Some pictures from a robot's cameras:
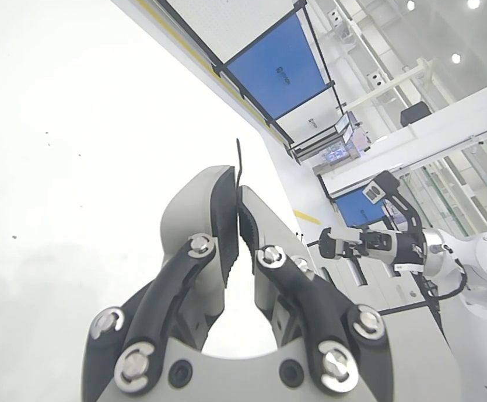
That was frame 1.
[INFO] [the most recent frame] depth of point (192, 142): 41 centimetres
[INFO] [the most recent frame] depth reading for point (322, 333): 7 centimetres
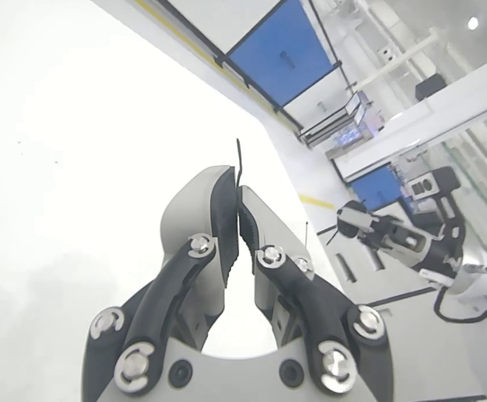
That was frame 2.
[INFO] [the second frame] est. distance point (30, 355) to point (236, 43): 265 centimetres
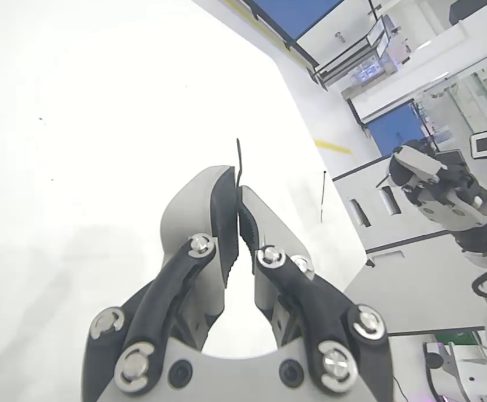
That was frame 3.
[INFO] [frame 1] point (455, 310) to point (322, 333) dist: 45 centimetres
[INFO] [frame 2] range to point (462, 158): 439 centimetres
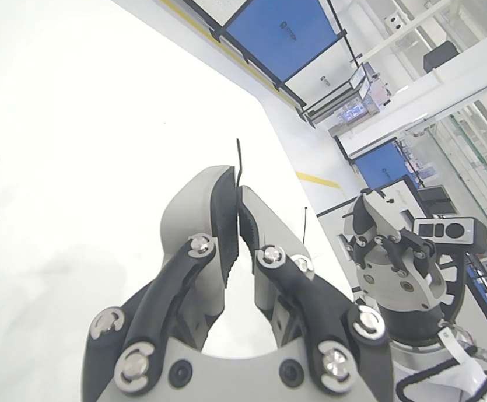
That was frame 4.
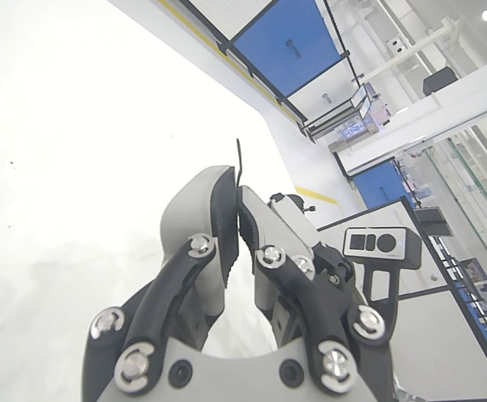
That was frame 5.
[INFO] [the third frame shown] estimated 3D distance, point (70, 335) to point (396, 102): 426 centimetres
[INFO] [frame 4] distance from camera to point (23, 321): 16 centimetres
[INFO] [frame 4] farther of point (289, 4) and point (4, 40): Point (289, 4)
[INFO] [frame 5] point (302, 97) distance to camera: 332 centimetres
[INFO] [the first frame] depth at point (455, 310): 40 centimetres
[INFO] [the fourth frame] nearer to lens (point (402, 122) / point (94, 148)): Point (94, 148)
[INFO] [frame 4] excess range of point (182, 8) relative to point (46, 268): 182 centimetres
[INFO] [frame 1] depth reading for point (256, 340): 34 centimetres
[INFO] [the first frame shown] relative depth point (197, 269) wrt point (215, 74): -237 centimetres
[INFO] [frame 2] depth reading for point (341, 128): 375 centimetres
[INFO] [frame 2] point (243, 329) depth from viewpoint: 31 centimetres
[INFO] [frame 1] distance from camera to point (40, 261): 17 centimetres
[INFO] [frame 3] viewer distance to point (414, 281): 103 centimetres
